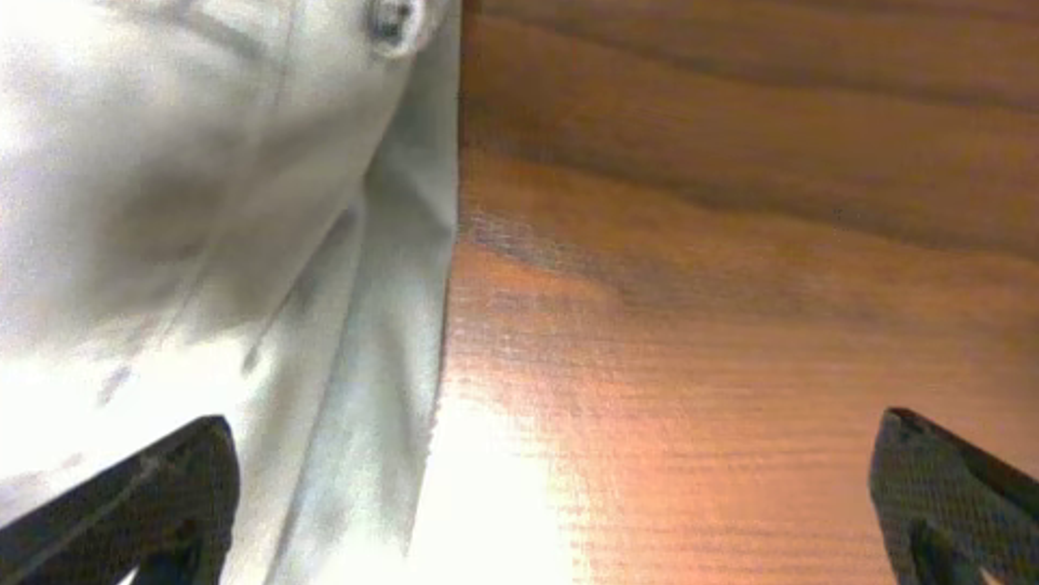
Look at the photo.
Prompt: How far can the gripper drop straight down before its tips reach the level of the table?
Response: about 5 cm

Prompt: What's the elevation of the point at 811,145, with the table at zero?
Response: about 0 cm

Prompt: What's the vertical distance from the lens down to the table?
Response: about 14 cm

